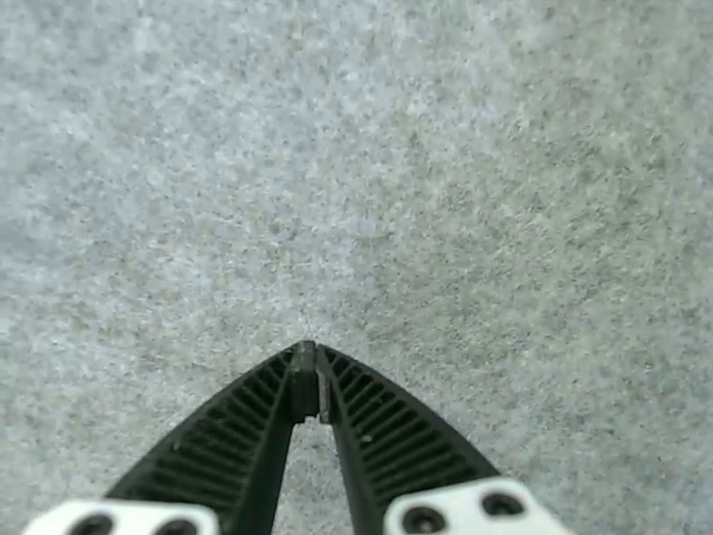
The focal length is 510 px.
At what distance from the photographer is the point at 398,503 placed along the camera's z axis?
0.07m

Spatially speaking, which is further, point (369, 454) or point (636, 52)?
point (636, 52)

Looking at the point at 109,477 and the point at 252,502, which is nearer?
the point at 252,502

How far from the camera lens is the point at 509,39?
133 millimetres

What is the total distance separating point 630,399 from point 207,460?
0.13 m

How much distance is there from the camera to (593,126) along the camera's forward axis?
0.455 ft

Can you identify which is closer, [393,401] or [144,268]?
[393,401]

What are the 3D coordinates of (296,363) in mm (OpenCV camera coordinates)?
(-11, 22, 111)

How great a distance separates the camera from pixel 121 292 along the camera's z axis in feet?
0.48

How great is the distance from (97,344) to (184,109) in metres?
0.07

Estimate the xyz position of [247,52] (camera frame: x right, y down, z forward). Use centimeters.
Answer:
(-2.5, -5.4, 13.2)

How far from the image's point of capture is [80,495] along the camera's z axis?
0.16 meters

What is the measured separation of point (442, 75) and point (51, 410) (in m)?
0.15

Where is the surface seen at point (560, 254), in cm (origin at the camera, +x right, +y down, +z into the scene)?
(6.2, -0.2, 14.6)

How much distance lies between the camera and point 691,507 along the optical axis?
0.17 meters

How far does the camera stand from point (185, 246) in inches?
5.64

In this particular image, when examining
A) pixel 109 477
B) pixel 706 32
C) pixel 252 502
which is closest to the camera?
pixel 252 502

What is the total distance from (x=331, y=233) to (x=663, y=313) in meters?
0.10

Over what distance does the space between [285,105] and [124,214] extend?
0.05 meters

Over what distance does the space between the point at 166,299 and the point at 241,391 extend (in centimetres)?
5.5

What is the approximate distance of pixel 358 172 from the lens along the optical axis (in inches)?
5.51

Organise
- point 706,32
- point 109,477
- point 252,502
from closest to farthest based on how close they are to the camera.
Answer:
point 252,502
point 706,32
point 109,477

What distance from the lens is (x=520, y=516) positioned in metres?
0.07
